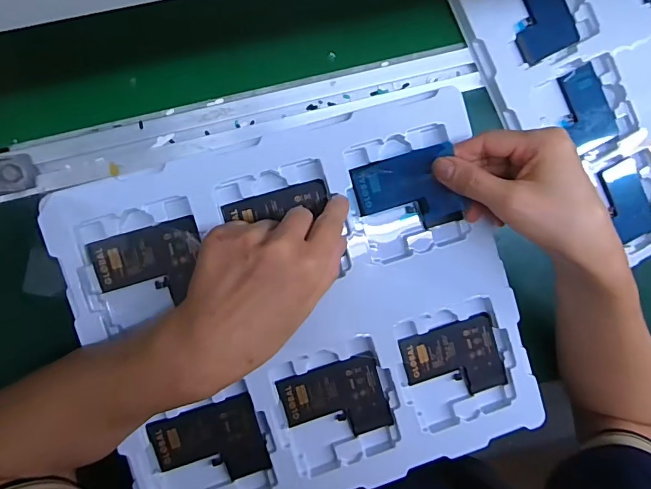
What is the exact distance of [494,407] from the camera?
34.3 cm

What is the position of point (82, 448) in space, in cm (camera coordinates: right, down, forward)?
(-15.9, 13.3, 27.8)

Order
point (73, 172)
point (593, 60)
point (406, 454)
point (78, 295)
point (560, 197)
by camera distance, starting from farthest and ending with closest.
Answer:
1. point (593, 60)
2. point (73, 172)
3. point (406, 454)
4. point (78, 295)
5. point (560, 197)

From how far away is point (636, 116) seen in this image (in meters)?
0.409

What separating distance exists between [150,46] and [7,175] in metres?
0.218

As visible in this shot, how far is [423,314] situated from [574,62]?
287 millimetres

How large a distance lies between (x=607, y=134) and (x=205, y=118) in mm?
382

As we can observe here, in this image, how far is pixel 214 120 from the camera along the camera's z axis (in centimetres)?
38.0

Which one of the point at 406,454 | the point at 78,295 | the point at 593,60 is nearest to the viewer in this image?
the point at 78,295

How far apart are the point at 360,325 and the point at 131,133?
256 mm

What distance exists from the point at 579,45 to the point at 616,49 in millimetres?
35

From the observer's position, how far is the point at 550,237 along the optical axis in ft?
0.877

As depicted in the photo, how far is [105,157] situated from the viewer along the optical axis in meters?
0.371

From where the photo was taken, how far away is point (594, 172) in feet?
1.360

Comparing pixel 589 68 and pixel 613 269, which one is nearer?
pixel 613 269

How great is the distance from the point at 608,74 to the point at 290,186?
0.332 m

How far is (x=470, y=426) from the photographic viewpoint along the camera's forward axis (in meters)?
0.337

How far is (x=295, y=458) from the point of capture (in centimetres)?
32.7

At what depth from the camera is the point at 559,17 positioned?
0.401 meters

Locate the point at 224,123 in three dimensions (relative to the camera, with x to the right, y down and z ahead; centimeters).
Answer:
(-9.1, -10.9, 38.2)

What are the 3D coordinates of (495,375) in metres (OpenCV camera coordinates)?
(0.139, 0.106, 0.345)

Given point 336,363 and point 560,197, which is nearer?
point 560,197

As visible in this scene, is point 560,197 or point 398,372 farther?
point 398,372
